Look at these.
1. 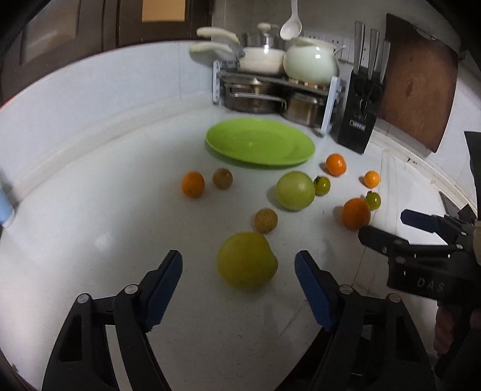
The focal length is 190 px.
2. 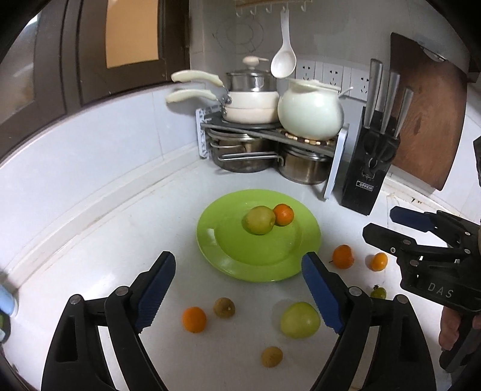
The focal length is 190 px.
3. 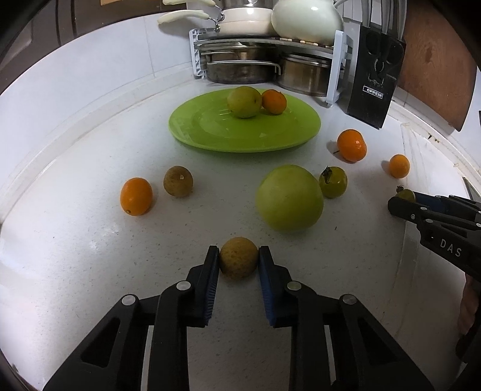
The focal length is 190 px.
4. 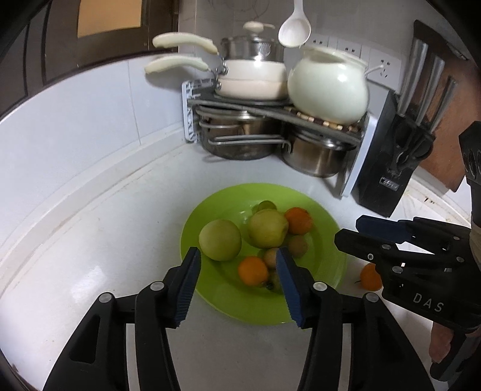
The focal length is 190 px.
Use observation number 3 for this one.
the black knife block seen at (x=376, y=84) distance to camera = 8.5 in
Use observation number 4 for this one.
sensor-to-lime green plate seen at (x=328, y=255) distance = 8.6 in
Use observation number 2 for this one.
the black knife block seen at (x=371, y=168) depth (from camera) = 12.2 in
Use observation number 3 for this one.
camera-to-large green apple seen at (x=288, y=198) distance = 4.4 in
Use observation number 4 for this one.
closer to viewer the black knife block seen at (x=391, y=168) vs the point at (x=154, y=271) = the point at (x=154, y=271)
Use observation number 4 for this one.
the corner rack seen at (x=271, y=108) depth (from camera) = 12.0 in
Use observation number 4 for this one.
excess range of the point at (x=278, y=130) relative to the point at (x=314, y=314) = 12.4 in
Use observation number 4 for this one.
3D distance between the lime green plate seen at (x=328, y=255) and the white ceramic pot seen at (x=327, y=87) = 9.6 in
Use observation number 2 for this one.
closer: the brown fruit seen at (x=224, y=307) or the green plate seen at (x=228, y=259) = the brown fruit
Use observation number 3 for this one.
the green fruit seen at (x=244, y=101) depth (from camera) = 8.9 in
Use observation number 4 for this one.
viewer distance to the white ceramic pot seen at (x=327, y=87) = 8.5 in
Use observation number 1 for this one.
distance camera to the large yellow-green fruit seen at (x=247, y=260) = 5.3 in
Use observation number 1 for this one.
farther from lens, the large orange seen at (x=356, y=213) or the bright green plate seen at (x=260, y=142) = the bright green plate
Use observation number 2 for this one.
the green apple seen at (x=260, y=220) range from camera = 11.9 in
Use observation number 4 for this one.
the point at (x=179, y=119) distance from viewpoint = 16.6 in
